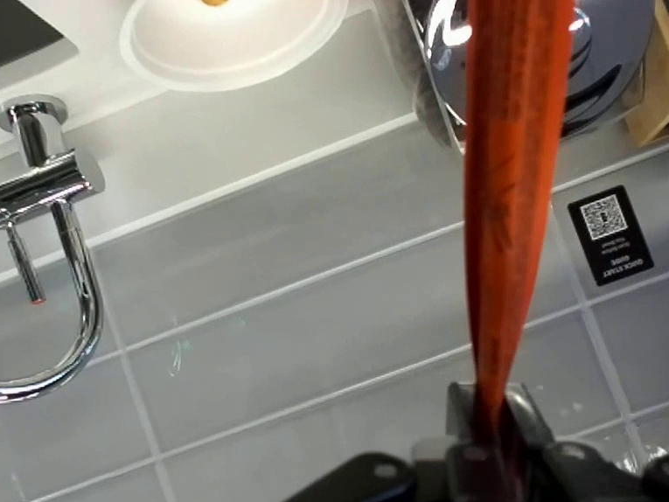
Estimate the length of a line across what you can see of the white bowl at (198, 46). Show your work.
Real size ≈ 14.3 cm
Opposite edges: (120, 45), (322, 45)
Size in pixels = 322 - 120 = 202 px
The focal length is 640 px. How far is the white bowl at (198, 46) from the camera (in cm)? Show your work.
Depth = focal length · real size / size in pixels = 640 · 14.3 / 202 = 45.3 cm
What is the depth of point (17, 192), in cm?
50.9
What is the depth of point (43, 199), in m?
0.511
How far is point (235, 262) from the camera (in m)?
0.533
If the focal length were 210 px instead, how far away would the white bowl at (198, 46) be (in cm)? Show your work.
Depth = focal length · real size / size in pixels = 210 · 14.3 / 202 = 14.9 cm
